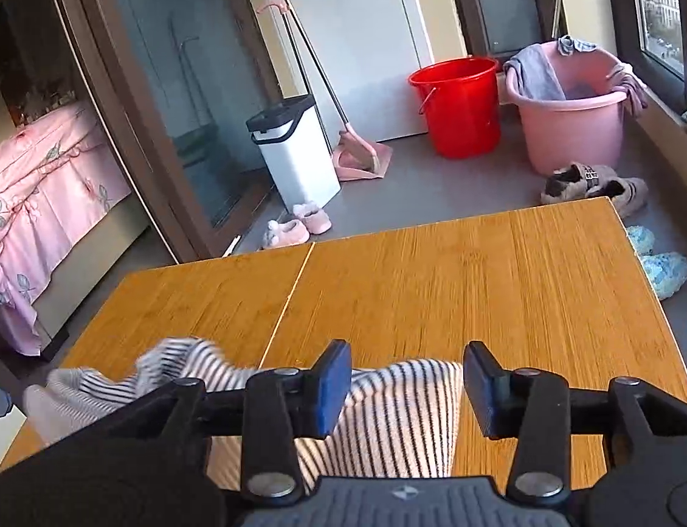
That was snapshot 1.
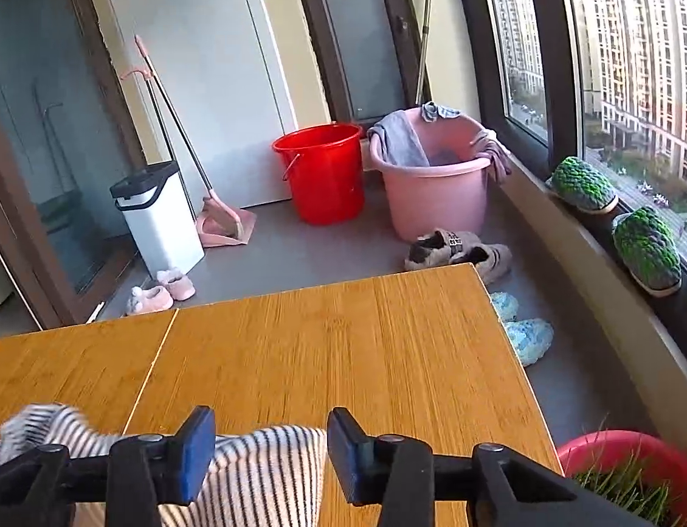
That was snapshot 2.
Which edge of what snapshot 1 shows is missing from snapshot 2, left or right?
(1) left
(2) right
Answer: (1) left
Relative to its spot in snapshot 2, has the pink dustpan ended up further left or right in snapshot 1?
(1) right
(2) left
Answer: (1) right
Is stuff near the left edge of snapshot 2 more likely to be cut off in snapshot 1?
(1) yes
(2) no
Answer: (2) no
